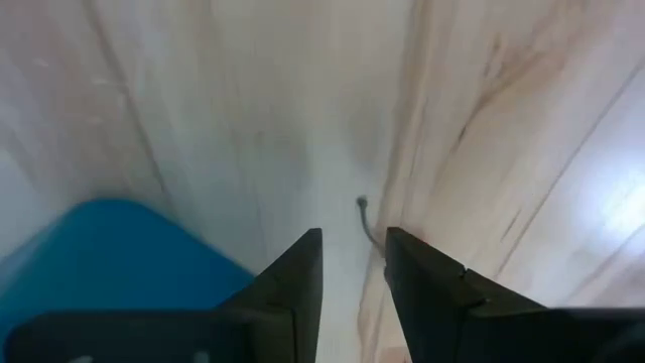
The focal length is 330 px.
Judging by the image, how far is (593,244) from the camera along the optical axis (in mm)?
168

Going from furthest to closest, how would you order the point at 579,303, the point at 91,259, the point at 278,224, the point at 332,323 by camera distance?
the point at 579,303, the point at 332,323, the point at 278,224, the point at 91,259

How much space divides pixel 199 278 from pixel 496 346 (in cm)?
9.7

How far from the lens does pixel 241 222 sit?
12.9cm

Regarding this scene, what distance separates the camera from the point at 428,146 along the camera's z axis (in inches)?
4.56

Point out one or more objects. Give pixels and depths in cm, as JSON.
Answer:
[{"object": "thin dark stem", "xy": [365, 216], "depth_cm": 13.5}]

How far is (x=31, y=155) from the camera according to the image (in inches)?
3.94

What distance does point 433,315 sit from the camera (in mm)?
69

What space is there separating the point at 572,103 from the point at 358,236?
0.092 m

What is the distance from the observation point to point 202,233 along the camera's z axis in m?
0.130

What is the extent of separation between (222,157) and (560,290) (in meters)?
0.211

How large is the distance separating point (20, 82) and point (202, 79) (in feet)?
0.153

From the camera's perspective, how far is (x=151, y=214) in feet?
0.389

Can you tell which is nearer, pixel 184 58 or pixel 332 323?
pixel 184 58

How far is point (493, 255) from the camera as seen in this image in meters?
0.164

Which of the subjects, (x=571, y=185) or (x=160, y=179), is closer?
(x=160, y=179)

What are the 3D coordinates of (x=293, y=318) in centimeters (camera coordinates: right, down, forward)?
(-0.5, 2.3, 5.6)

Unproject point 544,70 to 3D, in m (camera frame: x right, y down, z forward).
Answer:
(0.070, -0.036, 0.102)
